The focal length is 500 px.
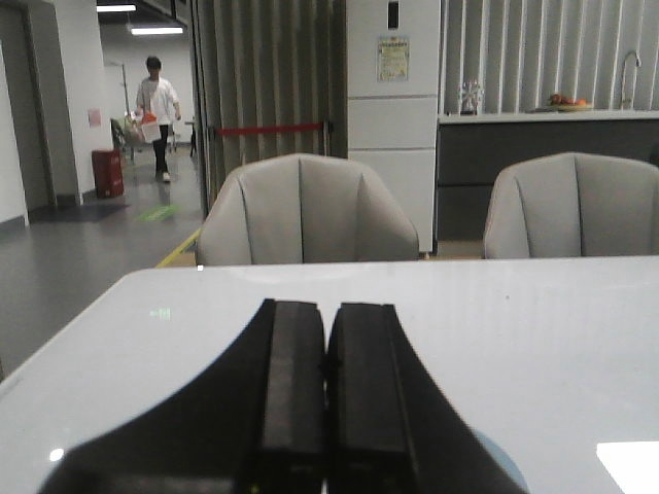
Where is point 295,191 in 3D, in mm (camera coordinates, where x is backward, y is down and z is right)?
(-1181, -76, -83)

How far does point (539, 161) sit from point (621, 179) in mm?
166

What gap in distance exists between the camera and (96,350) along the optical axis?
609 mm

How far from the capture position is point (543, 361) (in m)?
0.56

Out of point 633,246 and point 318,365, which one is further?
point 633,246

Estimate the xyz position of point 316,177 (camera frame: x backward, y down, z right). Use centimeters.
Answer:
(-118.0, -10.9, -3.2)

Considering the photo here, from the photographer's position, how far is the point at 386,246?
110.8cm

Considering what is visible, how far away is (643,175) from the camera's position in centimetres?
105.9

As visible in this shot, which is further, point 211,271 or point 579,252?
point 579,252

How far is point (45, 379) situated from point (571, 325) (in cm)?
62.0

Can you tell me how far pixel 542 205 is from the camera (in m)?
1.08

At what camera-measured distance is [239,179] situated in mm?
1134

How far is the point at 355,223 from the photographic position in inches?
45.43

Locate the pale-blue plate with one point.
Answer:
(504,466)

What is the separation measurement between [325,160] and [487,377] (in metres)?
0.76

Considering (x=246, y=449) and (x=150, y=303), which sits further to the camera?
(x=150, y=303)

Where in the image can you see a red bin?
(106, 172)

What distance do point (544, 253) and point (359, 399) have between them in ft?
3.57

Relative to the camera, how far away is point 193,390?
0.262 ft
